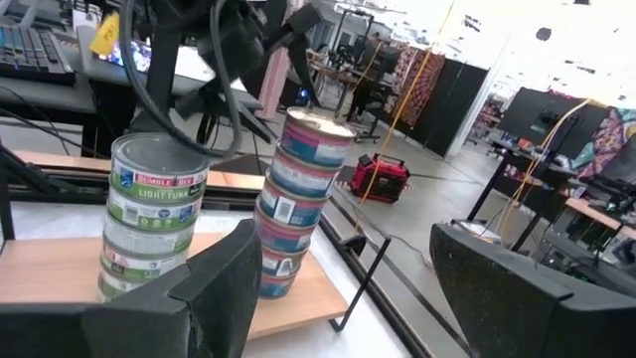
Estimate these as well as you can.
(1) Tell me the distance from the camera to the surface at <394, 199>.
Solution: approx. 3262 mm
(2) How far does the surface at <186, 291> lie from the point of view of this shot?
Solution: approx. 60 mm
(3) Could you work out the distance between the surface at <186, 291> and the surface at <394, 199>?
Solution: approx. 3293 mm
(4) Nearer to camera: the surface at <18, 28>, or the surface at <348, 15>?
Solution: the surface at <18, 28>
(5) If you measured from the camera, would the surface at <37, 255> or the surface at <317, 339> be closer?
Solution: the surface at <37, 255>
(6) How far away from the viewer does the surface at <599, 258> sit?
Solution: approx. 2229 mm
